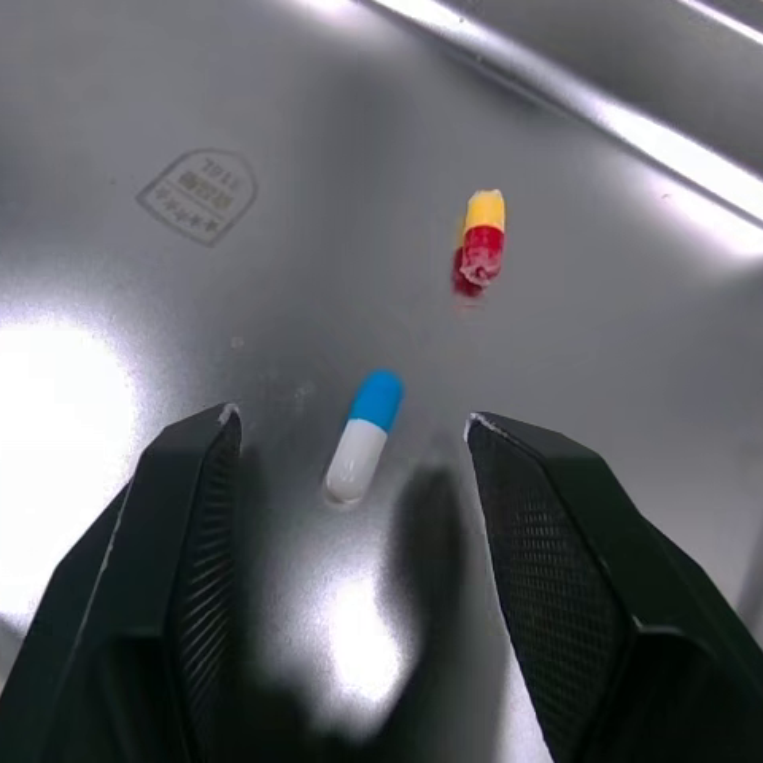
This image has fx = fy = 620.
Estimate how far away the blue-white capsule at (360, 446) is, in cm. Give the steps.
Physical span ≈ 2.5 cm
Endpoints: (340, 501), (389, 370)
Span in the image = sqrt((389 - 340)^2 + (501 - 370)^2) = 140 px
Depth = focal length * physical span / span in the image = 620 * 2.5 / 140 = 11.1 cm
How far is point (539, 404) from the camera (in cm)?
11.8
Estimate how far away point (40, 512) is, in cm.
10.1
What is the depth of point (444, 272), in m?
0.128
